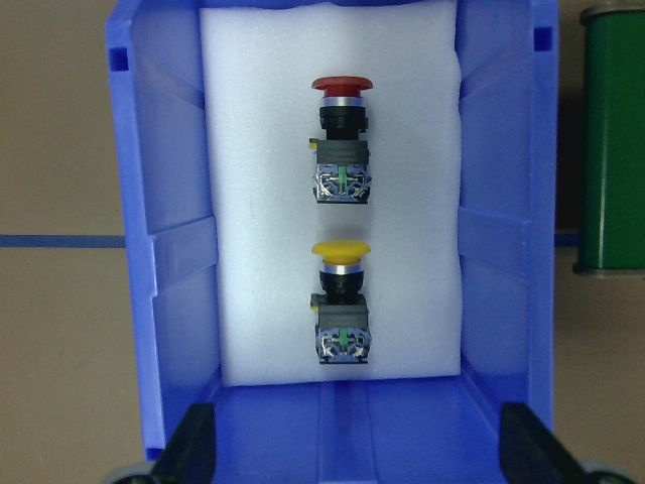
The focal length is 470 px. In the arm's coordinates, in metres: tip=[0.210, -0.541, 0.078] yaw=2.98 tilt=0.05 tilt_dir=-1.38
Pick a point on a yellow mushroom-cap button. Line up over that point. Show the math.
Yellow mushroom-cap button: pixel (339, 252)
Spot straight below the gripper: (351, 329)
Offset right in the image ≈ -0.006 m
Offset up in the image ≈ 0.045 m
Image right, in the arm's axes = (cos(yaw), sin(yaw)) = (cos(2.98), sin(2.98)) = (-0.987, 0.161)
Image up, in the arm's axes = (-sin(yaw), cos(yaw)) = (-0.161, -0.987)
Move = offset right × image right + offset up × image up = -0.006 × (-0.987, 0.161) + 0.045 × (-0.161, -0.987) = (-0.001, -0.045) m
New position = tip + move = (0.210, -0.541) + (-0.001, -0.045) = (0.209, -0.586) m
Length of the move = √((-0.001)² + (-0.045)²) = 0.045 m
Lined up before the move (within 0.02 m)? 0.045 ≥ 0.02, so no
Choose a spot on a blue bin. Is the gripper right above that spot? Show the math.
Blue bin: pixel (426, 429)
Spot straight below the gripper: (351, 329)
Offset right in the image ≈ 0.043 m
Offset up in the image ≈ -0.057 m
Image right, in the arm's axes = (cos(yaw), sin(yaw)) = (cos(2.98), sin(2.98)) = (-0.987, 0.161)
Image up, in the arm's axes = (-sin(yaw), cos(yaw)) = (-0.161, -0.987)
Move = offset right × image right + offset up × image up = 0.043 × (-0.987, 0.161) + (-0.057) × (-0.161, -0.987) = (-0.033, 0.063) m
New position = tip + move = (0.210, -0.541) + (-0.033, 0.063) = (0.177, -0.478) m
Length of the move = √((-0.033)² + 0.063²) = 0.071 m
Lined up (within 0.02 m)? 0.071 ≥ 0.02, so no
